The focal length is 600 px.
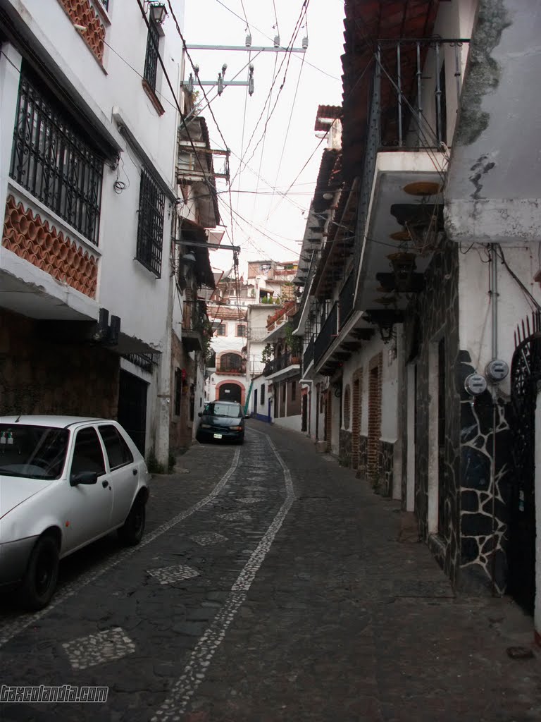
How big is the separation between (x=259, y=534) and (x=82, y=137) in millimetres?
6061

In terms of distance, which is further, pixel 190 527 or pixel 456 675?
pixel 190 527

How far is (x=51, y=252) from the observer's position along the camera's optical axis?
755 centimetres

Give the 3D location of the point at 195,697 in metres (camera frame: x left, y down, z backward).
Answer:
(0.43, 1.93, -3.48)

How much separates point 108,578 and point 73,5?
7258 millimetres

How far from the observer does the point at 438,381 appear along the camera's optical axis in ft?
24.5

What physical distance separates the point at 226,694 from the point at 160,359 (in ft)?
37.0

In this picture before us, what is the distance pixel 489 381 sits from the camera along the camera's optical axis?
5.43 m

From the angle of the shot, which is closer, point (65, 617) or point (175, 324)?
point (65, 617)

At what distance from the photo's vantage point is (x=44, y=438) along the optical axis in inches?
222

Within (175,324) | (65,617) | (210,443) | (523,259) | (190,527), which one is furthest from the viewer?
(210,443)

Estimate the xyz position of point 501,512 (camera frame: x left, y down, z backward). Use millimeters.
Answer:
(-2048, 1343, -5348)

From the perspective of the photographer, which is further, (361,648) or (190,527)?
(190,527)

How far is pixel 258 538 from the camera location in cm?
773

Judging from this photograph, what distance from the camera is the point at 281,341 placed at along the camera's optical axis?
42.6 meters

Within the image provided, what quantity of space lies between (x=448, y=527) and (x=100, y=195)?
22.7 feet

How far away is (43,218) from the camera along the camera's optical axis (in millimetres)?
7293

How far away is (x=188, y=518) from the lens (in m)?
8.88

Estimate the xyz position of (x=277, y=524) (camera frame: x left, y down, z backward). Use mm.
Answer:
(-96, 2348, -8703)

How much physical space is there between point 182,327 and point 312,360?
7569 millimetres

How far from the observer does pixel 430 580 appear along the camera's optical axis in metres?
5.86

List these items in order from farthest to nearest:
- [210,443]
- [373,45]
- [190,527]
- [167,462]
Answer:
[210,443] > [167,462] > [190,527] > [373,45]

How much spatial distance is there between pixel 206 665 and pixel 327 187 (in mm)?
15184
